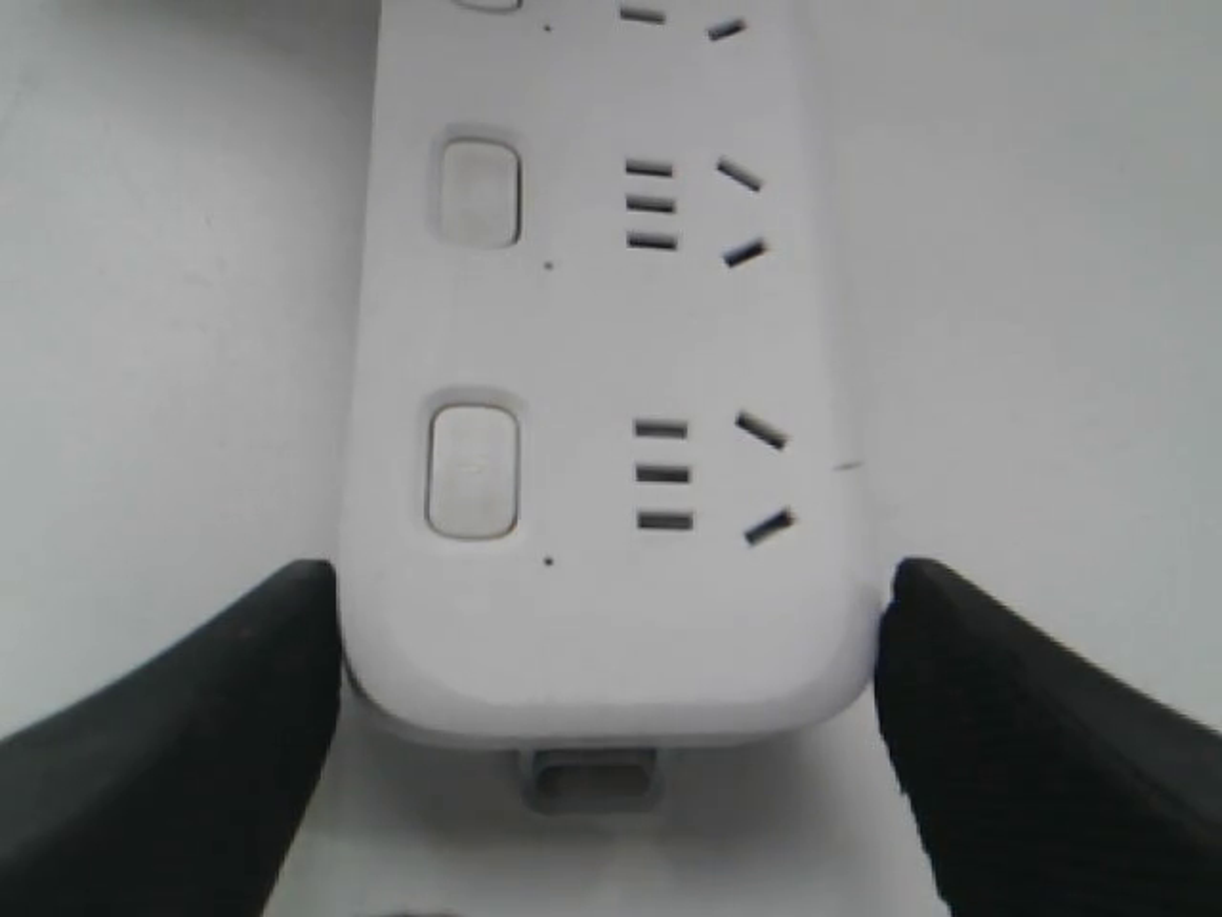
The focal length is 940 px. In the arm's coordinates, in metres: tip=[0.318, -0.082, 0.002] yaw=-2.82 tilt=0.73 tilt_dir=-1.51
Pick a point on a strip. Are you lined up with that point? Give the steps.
Strip: pixel (611, 383)
Where the gripper would land if it went straight down: (620, 666)
Gap right in the picture ≈ -0.006 m
Gap up in the picture ≈ 0.032 m
Picture right, in the arm's axes = (cos(yaw), sin(yaw)) = (cos(-2.82), sin(-2.82)) = (-0.949, -0.316)
Picture up, in the arm's axes = (-sin(yaw), cos(yaw)) = (0.316, -0.949)
Move = gap right × picture right + gap up × picture up = -0.006 × (-0.949, -0.316) + 0.032 × (0.316, -0.949) = (0.016, -0.028) m
Target = tip + move = (0.318, -0.082) + (0.016, -0.028) = (0.334, -0.110) m
Distance to move = √(0.016² + (-0.028)²) = 0.032 m
Lined up (within 0.02 m)? 0.032 ≥ 0.02, so no
